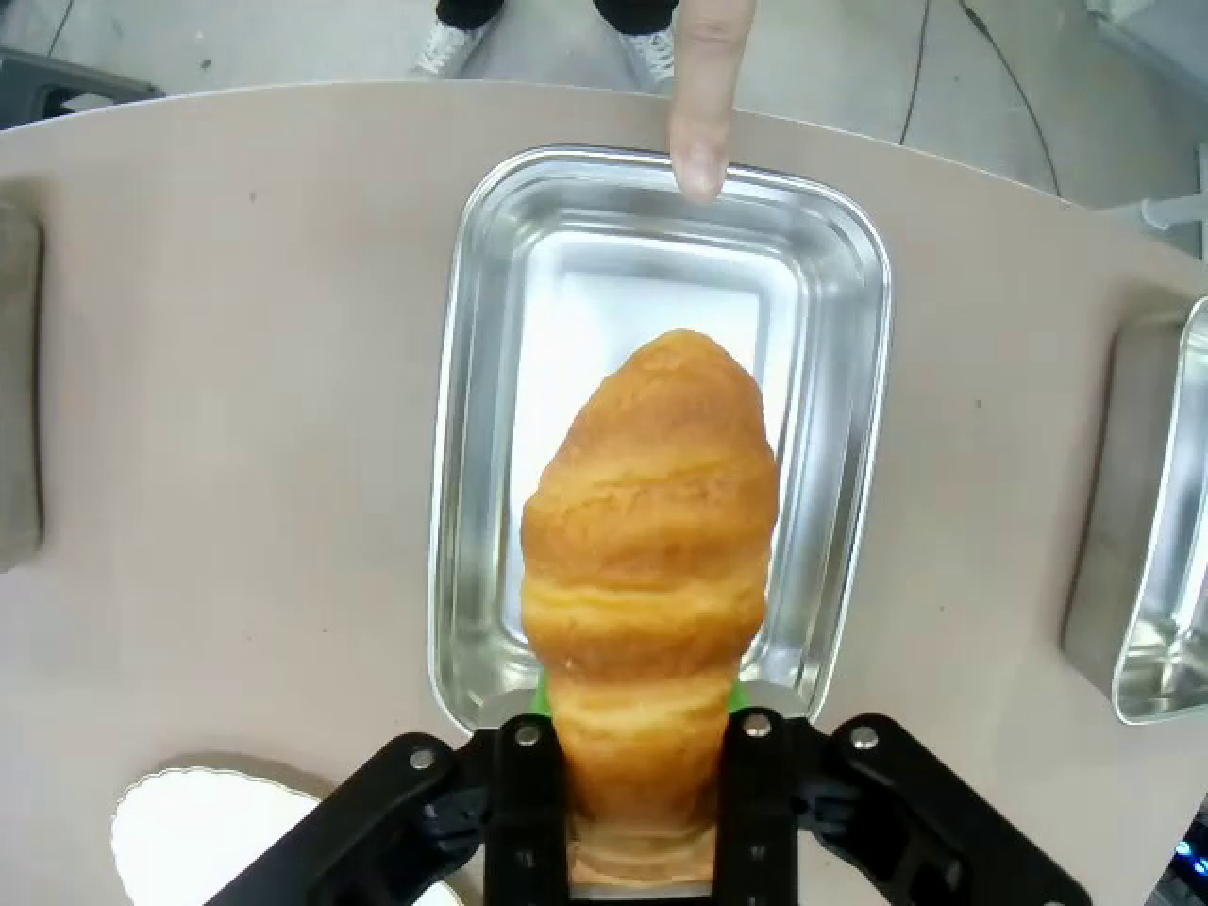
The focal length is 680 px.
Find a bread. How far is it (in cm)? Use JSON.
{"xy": [648, 520], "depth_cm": 10.0}
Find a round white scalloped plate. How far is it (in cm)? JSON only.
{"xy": [191, 825], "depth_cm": 26.4}
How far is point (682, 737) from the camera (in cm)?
9.8
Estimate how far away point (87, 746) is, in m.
0.267
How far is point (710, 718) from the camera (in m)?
0.100
